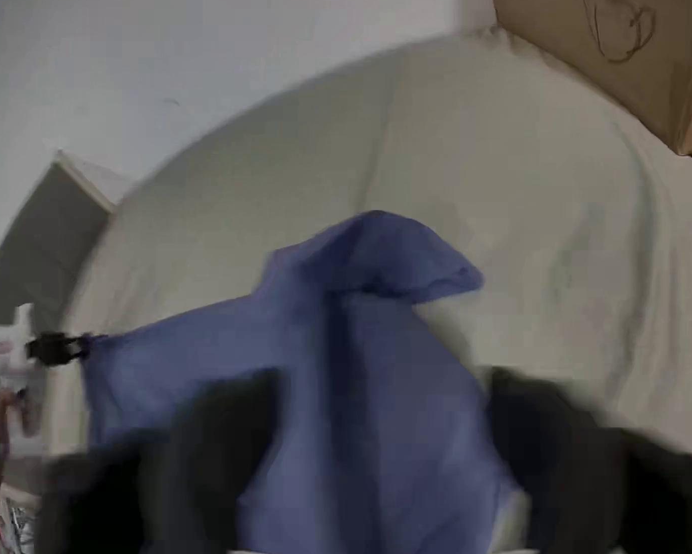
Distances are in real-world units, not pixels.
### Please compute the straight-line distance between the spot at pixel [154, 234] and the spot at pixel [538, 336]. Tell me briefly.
Somewhere around 634 mm.

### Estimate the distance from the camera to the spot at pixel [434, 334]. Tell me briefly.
Approximately 184 mm.

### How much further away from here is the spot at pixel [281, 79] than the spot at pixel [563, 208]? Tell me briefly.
Looks like 439 mm.

